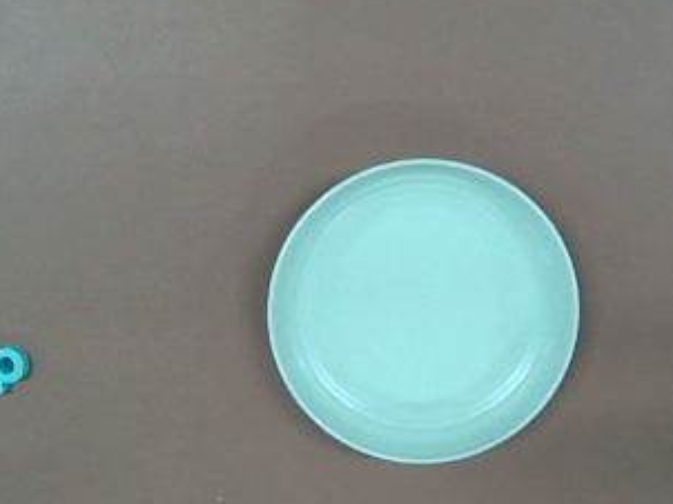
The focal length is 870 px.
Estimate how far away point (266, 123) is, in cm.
55.1
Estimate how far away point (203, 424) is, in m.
0.59
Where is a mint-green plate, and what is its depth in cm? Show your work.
Location: (422, 302)
Opposite edges: (268, 311), (578, 311)
Size in pixels = 578 - 268 = 310 px
Real size ≈ 19.8 cm
Depth = focal length × real size / size in pixels = 870 × 19.8 / 310 = 55.6 cm
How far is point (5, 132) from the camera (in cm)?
55.1
